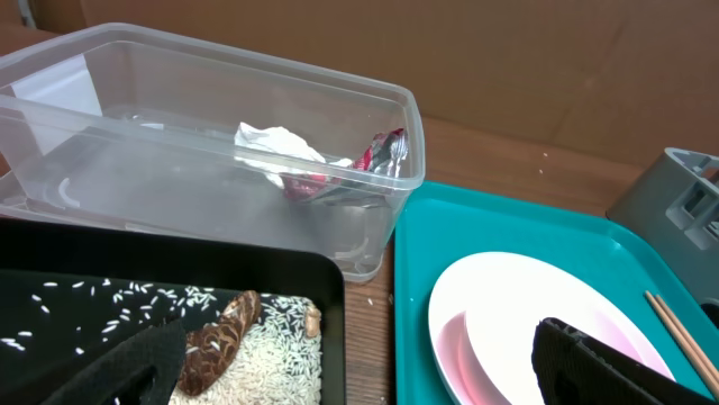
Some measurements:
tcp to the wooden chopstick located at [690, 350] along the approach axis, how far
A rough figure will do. The wooden chopstick located at [690, 350] lies ahead of the gripper tips, along the gripper axis, by 16cm.
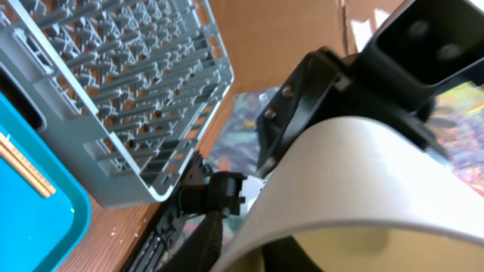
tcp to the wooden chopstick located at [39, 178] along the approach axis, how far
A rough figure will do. The wooden chopstick located at [39, 178] lies ahead of the gripper tips, along the gripper axis, by 18cm.
